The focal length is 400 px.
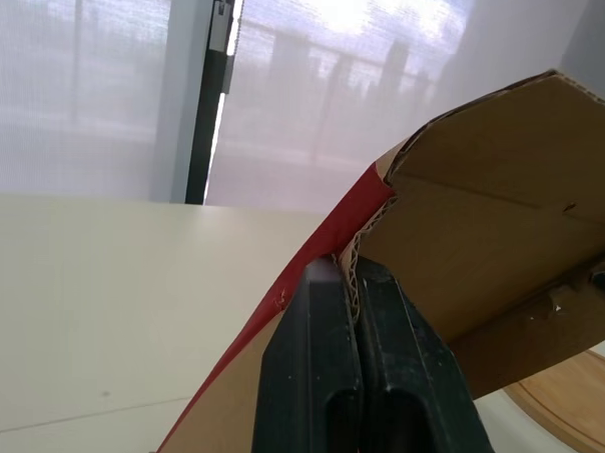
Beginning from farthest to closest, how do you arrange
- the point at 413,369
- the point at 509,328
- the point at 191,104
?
1. the point at 191,104
2. the point at 509,328
3. the point at 413,369

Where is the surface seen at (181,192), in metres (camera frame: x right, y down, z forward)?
(-0.238, -0.067, 0.786)

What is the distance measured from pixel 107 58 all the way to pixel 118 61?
1.6 cm

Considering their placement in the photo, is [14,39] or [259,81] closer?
[14,39]

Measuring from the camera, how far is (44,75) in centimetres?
62.4

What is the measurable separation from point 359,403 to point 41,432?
0.780 ft

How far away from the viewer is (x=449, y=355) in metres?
0.064

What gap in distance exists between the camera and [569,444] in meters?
0.316

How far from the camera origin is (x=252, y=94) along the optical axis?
30.40 inches

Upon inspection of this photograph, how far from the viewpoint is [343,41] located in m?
0.794

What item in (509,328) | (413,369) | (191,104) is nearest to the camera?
(413,369)

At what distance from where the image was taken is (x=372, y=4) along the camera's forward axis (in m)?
0.785

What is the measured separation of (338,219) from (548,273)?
173 millimetres

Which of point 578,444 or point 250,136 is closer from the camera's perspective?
point 578,444

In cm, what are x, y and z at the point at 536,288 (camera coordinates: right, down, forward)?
(13.2, 3.5, 22.0)

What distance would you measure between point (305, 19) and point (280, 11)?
0.050 m

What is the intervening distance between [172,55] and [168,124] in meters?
0.118

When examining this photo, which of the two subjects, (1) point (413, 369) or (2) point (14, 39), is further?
(2) point (14, 39)

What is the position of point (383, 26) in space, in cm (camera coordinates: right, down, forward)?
(16.5, -41.0, 80.9)

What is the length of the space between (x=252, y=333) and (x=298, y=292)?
1.89 inches

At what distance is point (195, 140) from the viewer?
751mm

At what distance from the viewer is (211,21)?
2.224ft

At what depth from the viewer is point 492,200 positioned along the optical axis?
0.110 m
